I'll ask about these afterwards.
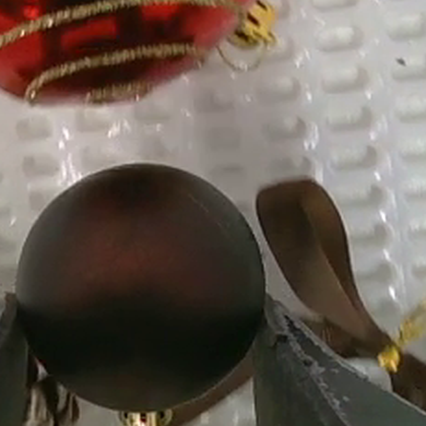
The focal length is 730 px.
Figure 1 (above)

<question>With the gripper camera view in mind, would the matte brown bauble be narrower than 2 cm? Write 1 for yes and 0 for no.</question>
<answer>0</answer>
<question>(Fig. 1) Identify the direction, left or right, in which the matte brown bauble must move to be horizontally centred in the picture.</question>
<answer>Right.</answer>
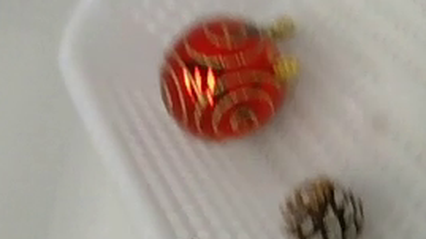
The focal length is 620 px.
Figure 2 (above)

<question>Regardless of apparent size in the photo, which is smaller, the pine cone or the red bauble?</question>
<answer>The pine cone.</answer>
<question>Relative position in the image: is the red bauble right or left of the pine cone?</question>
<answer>Left.</answer>
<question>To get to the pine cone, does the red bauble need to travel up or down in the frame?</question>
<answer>Down.</answer>
